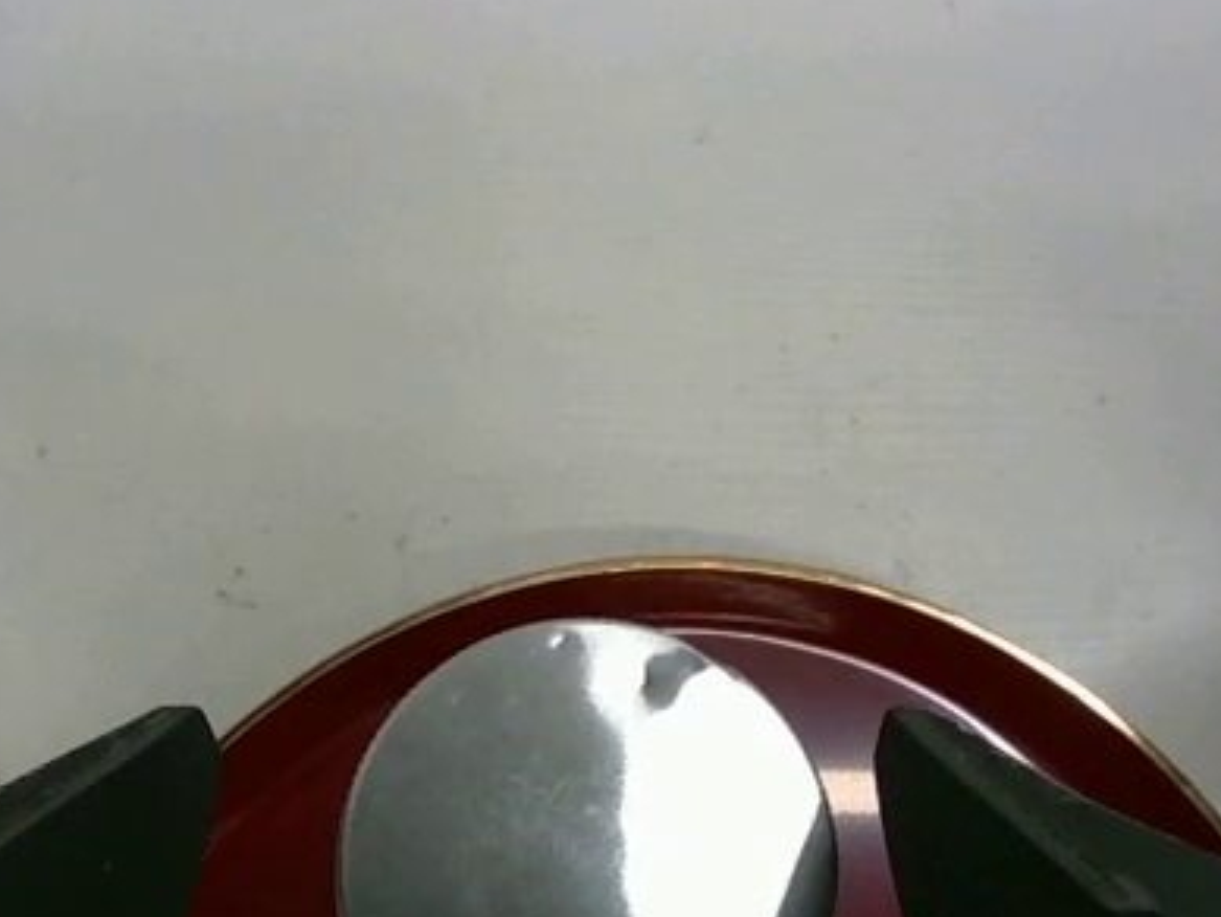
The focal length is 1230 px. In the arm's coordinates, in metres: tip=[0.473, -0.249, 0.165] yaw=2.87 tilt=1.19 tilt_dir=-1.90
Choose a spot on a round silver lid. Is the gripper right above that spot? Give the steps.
Round silver lid: pixel (591, 874)
Spot straight below the gripper: (540, 737)
Gap right in the image ≈ 0.006 m
Gap up in the image ≈ -0.016 m
Image right, in the arm's axes = (cos(yaw), sin(yaw)) = (cos(2.87), sin(2.87)) = (-0.963, 0.268)
Image up, in the arm's axes = (-sin(yaw), cos(yaw)) = (-0.268, -0.963)
Move = gap right · image right + gap up · image up = 0.006 · (-0.963, 0.268) + (-0.016) · (-0.268, -0.963) = (-0.001, 0.017) m
Goal = tip + move = (0.473, -0.249) + (-0.001, 0.017) = (0.472, -0.232) m
Distance to move = √((-0.001)² + 0.017²) = 0.017 m
Lined up (within 0.02 m)? 0.017 < 0.02, so yes
